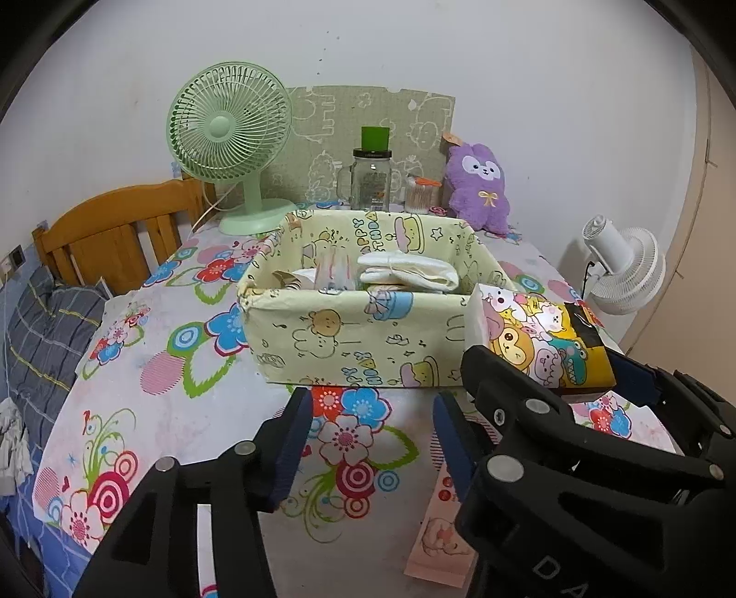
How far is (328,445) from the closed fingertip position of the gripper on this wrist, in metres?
0.09

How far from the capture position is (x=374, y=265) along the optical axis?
23.4 centimetres

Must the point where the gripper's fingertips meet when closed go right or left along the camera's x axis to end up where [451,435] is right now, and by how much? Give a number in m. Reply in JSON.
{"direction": "right", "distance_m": 0.024}

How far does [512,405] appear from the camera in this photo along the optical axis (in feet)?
0.23

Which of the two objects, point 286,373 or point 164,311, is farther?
point 164,311

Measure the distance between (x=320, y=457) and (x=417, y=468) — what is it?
0.225ft

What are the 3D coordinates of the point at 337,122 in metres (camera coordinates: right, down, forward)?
(-0.072, -0.426, 0.495)

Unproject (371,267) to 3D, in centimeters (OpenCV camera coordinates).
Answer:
(0.1, -4.6, 23.7)

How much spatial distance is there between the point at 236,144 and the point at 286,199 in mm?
274

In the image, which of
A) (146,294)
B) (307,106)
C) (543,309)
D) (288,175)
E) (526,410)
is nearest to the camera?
(526,410)

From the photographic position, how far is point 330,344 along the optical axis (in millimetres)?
187

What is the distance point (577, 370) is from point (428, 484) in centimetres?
12.6

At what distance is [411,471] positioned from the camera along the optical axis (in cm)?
17.7

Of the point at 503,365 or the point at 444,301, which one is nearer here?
the point at 503,365

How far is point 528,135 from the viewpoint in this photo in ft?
1.65

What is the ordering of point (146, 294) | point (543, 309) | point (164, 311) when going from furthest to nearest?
1. point (146, 294)
2. point (164, 311)
3. point (543, 309)

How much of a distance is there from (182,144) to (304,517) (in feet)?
1.68

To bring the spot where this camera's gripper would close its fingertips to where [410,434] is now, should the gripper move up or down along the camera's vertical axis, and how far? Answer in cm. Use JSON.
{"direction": "down", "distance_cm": 5.0}

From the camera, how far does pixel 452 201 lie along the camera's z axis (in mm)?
520

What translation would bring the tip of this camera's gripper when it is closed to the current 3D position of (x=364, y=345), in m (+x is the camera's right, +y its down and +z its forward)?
(-0.004, -0.019, 0.060)

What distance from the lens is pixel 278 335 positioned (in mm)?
179

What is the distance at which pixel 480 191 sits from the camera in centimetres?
48.5

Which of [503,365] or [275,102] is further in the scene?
[275,102]

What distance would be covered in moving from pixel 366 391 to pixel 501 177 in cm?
53.5

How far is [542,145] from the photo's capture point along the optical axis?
514mm

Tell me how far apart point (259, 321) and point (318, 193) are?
1.718ft

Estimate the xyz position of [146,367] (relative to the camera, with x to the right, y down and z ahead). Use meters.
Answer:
(-0.233, 0.048, 0.224)
